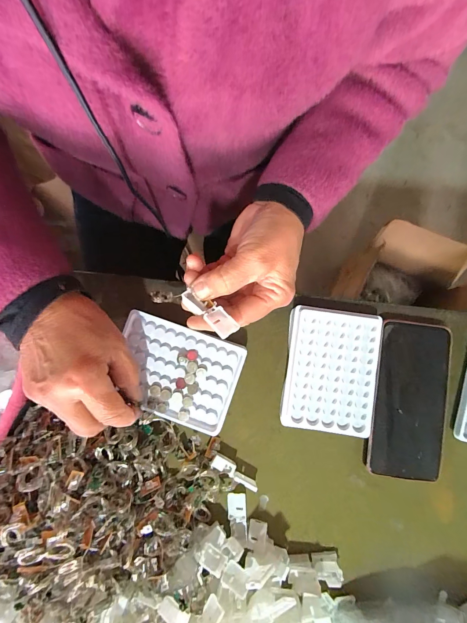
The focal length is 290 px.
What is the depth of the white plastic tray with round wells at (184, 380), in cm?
30.6
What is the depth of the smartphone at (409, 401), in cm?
30.9
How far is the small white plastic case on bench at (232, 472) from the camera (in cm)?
31.2
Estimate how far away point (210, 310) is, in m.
0.245
